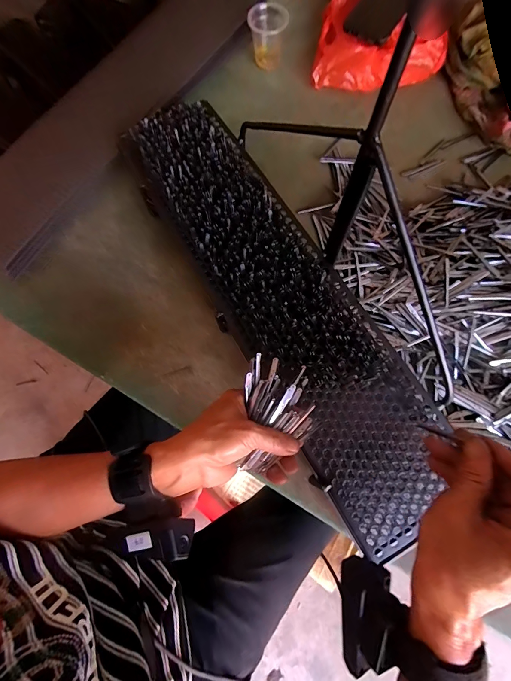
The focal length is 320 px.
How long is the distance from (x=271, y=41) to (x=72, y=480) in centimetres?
73.3

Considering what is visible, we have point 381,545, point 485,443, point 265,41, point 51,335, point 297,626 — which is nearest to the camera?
point 485,443

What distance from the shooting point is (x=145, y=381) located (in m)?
0.428

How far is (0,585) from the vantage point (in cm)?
22.4

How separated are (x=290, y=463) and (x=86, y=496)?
176 millimetres

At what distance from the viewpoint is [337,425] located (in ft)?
1.134

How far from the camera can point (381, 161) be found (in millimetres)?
243

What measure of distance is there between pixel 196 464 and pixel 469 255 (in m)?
0.429

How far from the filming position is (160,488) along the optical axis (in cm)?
26.9

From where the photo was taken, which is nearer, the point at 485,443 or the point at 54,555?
the point at 485,443

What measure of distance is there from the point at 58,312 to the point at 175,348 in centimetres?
16.4

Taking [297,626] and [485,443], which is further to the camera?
[297,626]

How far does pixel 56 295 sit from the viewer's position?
1.454 ft

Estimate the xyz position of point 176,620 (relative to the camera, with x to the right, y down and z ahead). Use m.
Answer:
(-0.085, 0.300, 0.348)

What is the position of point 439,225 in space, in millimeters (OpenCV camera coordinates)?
(266, -166, 467)

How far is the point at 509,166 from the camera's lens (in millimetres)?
516

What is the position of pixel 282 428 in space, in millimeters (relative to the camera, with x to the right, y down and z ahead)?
(26, 83, 308)

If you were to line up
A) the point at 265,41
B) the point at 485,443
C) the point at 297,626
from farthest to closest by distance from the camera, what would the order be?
the point at 297,626 > the point at 265,41 > the point at 485,443

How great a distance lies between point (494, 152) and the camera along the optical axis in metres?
0.518

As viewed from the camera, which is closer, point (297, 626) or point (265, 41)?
point (265, 41)

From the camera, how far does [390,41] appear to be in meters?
0.544

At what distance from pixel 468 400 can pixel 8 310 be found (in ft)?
2.001

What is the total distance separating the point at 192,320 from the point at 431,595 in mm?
373
